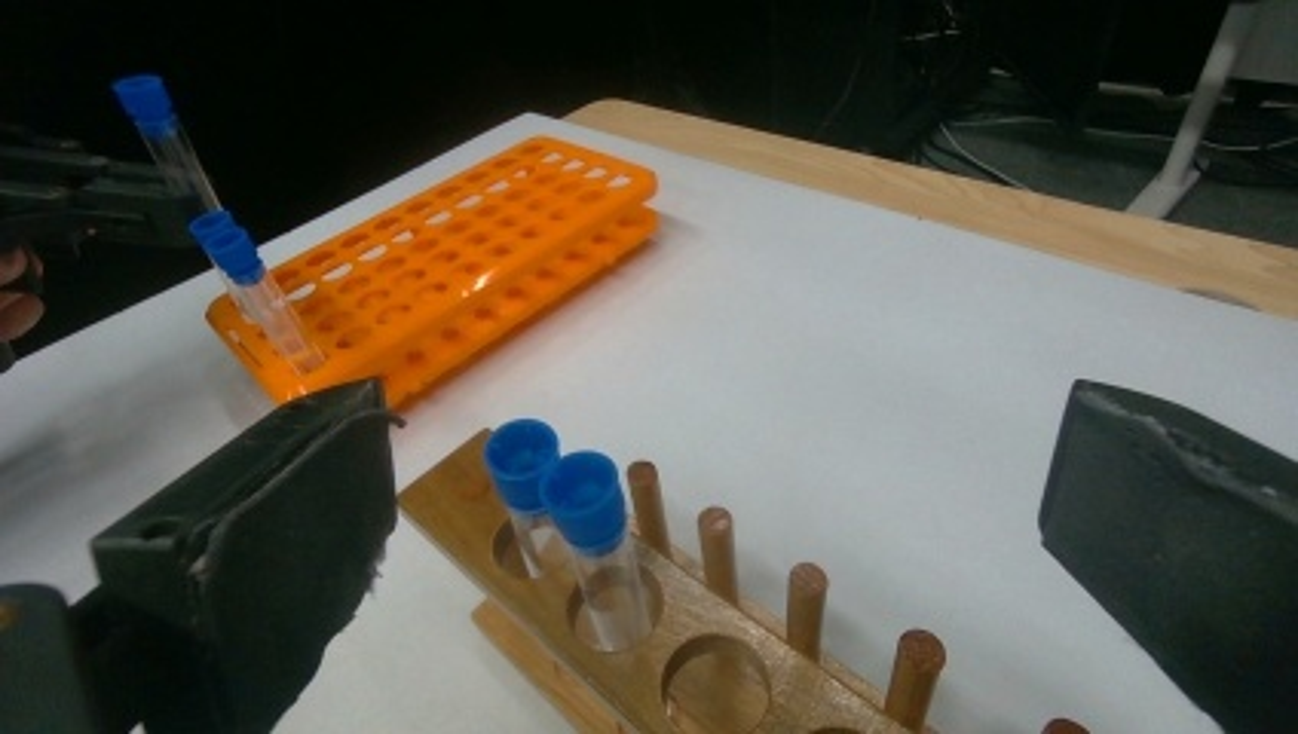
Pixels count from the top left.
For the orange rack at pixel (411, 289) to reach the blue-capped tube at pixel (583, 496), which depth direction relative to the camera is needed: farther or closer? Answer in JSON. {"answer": "closer"}
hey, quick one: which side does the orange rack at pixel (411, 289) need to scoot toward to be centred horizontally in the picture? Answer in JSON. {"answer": "right"}
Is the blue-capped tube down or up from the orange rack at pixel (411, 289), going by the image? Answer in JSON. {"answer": "down"}
